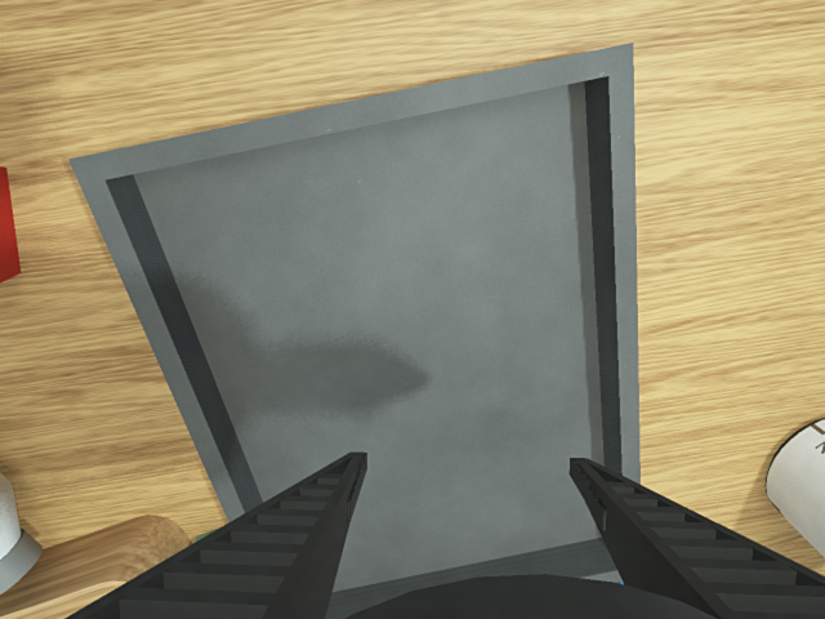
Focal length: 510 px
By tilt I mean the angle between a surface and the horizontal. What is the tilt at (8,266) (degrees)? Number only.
90
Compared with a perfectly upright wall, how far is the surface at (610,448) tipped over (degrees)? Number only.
0
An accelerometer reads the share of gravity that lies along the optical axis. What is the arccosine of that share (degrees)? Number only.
23
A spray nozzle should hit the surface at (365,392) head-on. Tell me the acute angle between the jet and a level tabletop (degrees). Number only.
90
